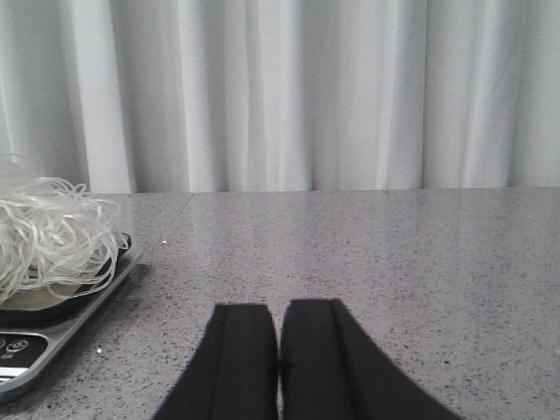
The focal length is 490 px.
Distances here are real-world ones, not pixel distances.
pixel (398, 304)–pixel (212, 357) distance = 336 millimeters.
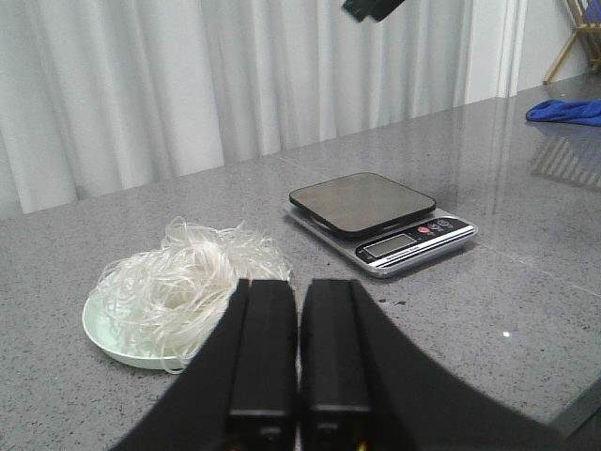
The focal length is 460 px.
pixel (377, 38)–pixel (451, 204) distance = 487 millimeters.
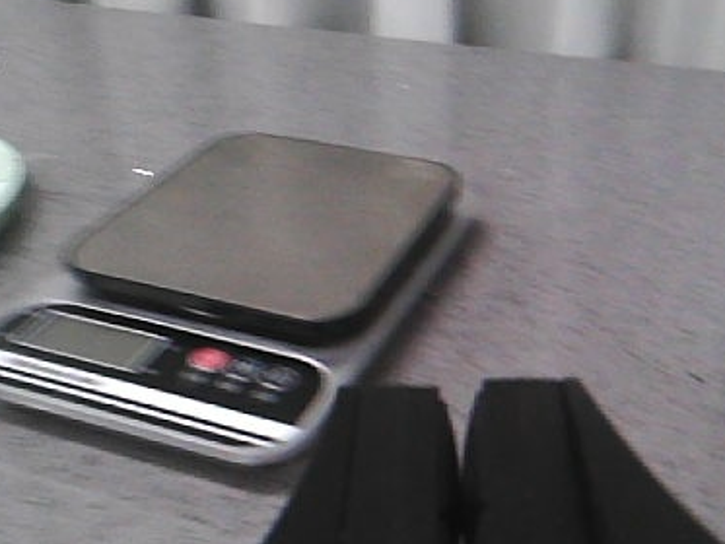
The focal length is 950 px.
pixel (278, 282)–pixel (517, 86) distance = 324 millimeters.
